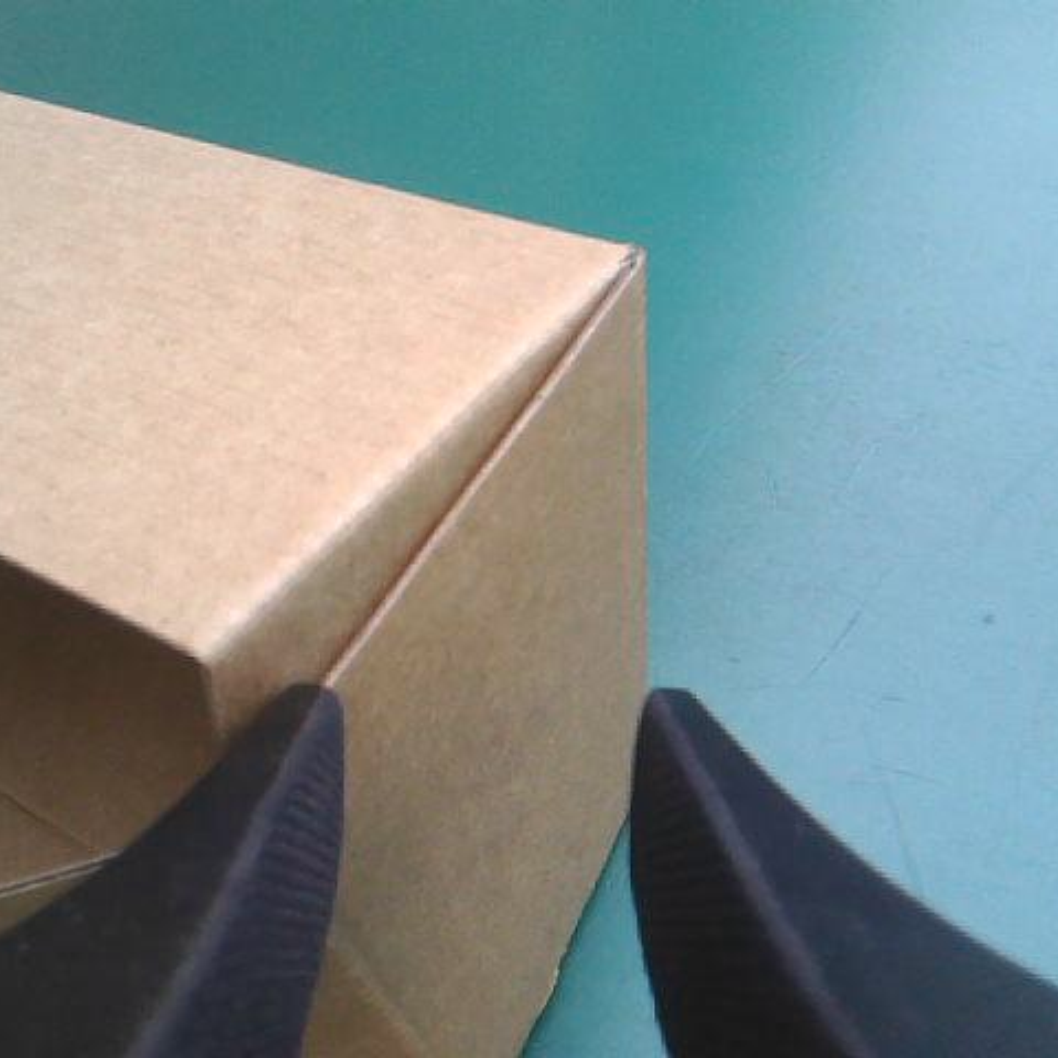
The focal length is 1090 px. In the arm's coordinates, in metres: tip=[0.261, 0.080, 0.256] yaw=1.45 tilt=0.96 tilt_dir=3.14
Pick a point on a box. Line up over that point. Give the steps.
Box: pixel (164, 428)
Where the gripper would land: (592, 1017)
Error right in the picture ≈ -0.039 m
Error up in the picture ≈ 0.041 m
Picture right, in the arm's axes = (cos(yaw), sin(yaw)) = (cos(1.45), sin(1.45)) = (0.121, 0.993)
Picture up, in the arm's axes = (-sin(yaw), cos(yaw)) = (-0.993, 0.121)
Move = error right * picture right + error up * picture up = -0.039 * (0.121, 0.993) + 0.041 * (-0.993, 0.121) = (-0.045, -0.034) m
New position = tip + move = (0.261, 0.080) + (-0.045, -0.034) = (0.216, 0.046) m
Distance to move = sqrt((-0.045)^2 + (-0.034)^2) = 0.056 m
Lined up before the move (within 0.02 m)? 0.056 >= 0.02, so no
